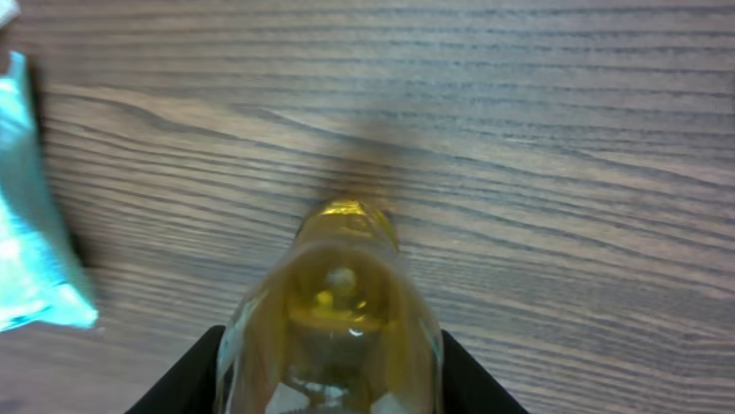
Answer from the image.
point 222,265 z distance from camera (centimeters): 21
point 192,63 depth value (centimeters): 20
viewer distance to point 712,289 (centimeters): 20
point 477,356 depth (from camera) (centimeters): 21
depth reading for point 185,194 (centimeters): 20
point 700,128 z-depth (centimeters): 19
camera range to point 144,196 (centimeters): 20
